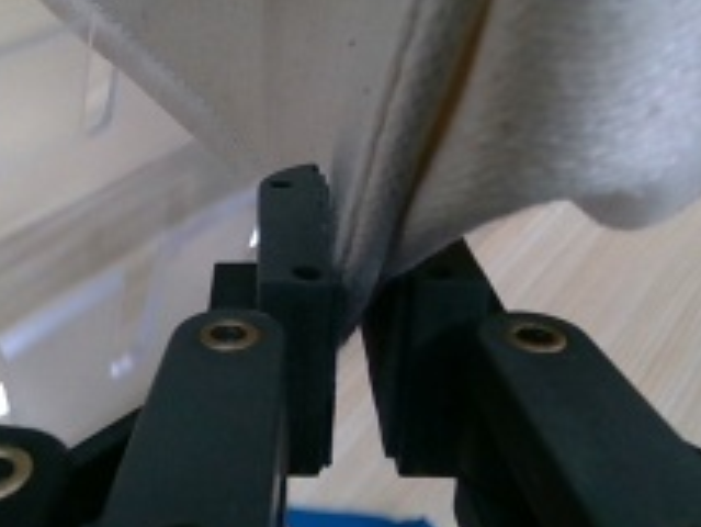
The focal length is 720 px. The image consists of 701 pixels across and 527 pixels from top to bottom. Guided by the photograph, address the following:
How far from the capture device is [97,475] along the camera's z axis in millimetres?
67

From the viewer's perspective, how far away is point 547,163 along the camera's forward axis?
80mm

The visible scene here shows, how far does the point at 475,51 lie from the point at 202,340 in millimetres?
43

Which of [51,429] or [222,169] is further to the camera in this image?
[222,169]

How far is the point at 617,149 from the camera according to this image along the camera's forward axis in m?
0.09

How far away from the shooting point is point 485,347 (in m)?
0.08

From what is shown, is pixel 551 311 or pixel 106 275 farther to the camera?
pixel 551 311

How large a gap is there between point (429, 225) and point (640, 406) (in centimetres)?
3.2

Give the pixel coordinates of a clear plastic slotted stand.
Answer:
(8, 232)

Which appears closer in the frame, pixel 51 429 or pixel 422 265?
pixel 422 265

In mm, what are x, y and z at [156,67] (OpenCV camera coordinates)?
(-43, -43, 153)

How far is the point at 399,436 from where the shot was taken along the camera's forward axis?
0.09 meters

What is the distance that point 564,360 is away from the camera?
76mm

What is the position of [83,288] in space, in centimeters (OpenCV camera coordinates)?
(-7.7, 0.7, 20.2)

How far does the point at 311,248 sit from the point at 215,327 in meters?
0.02

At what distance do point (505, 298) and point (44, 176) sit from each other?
15.3 cm

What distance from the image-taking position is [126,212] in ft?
0.72

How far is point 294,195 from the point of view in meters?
0.10
